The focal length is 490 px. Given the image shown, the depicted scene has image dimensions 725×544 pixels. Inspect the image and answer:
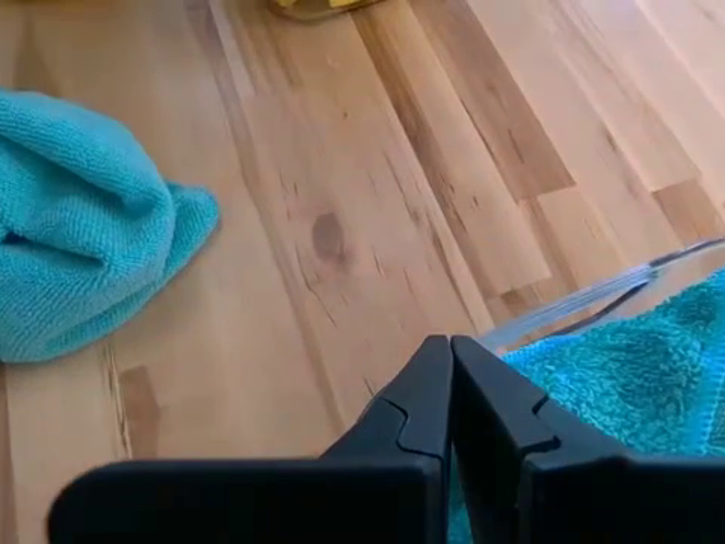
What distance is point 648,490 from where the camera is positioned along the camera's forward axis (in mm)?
33

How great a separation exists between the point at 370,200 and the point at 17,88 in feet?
0.695

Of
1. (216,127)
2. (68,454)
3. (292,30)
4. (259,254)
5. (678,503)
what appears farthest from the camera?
(292,30)

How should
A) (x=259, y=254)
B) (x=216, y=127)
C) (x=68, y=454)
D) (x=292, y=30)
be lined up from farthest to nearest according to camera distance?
(x=292, y=30) > (x=216, y=127) > (x=259, y=254) > (x=68, y=454)

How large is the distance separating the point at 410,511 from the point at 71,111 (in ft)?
0.862

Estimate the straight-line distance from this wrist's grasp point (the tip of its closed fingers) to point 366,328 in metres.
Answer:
0.141

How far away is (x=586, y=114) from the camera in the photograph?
1.031 ft

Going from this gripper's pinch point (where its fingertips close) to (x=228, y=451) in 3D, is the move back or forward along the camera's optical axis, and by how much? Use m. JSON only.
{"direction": "forward", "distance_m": 0.113}

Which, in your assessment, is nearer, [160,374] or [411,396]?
[411,396]

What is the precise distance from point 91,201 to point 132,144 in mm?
36

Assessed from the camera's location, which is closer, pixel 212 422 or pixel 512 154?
pixel 212 422

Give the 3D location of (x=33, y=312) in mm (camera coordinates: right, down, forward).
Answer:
(-133, 16, 211)

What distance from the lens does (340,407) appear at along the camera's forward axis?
231 mm

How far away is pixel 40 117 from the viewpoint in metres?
0.227

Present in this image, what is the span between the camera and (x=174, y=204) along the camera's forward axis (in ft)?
0.823

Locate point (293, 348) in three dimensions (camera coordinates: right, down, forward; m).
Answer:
(-0.032, 0.037, 0.241)

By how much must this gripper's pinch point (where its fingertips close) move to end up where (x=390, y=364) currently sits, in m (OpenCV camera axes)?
(-0.007, 0.027, 0.132)

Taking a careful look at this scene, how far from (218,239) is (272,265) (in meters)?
0.032

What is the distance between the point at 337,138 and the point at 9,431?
0.213m

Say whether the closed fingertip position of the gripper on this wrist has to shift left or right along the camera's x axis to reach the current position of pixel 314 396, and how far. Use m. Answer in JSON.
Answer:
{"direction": "left", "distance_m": 0.042}

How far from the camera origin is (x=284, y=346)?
0.241 metres

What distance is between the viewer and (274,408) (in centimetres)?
22.9

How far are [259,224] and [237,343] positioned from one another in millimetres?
66

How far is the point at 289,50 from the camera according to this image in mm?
322

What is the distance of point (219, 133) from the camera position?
0.292 m

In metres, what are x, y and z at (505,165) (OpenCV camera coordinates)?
(0.087, -0.065, 0.293)

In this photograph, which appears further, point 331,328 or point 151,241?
point 331,328
